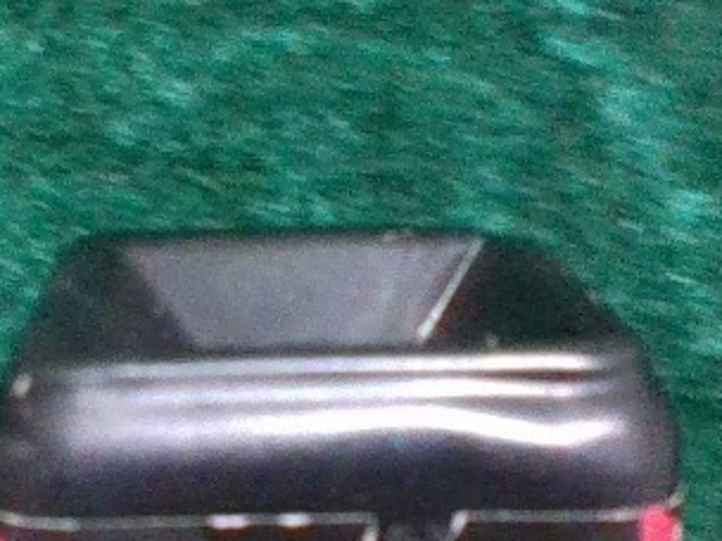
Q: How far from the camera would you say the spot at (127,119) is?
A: 0.168m
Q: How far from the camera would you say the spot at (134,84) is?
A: 0.168m
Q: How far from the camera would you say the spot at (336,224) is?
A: 0.172m
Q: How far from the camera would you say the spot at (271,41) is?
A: 0.170m
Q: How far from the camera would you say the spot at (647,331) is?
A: 0.178m
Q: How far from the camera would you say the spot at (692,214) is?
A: 0.177m
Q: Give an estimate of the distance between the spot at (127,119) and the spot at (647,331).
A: 0.068m
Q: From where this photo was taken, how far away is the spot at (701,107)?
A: 0.177m
